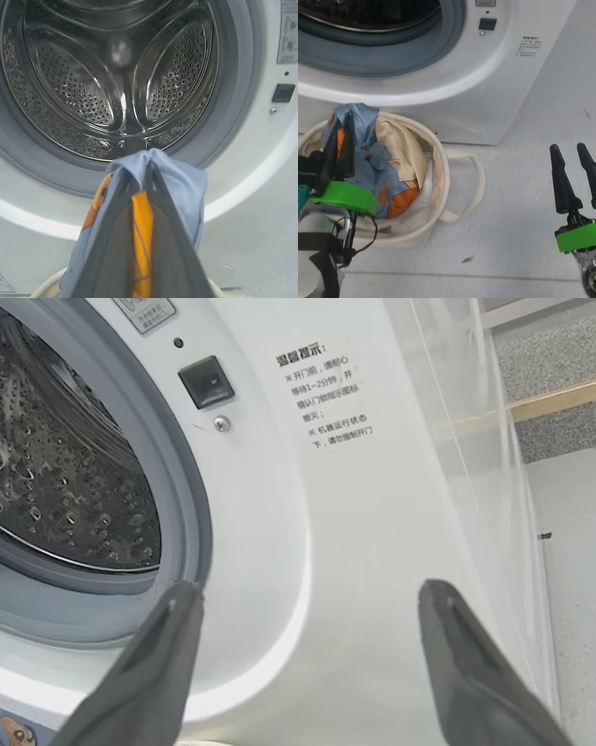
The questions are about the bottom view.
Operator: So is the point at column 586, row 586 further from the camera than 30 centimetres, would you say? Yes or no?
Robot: Yes
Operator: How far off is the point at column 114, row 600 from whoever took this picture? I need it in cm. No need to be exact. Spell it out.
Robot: Forty-seven centimetres
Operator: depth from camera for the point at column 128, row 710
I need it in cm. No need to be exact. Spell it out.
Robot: Eight centimetres
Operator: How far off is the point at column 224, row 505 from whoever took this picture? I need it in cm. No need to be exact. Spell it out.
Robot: Thirty-two centimetres
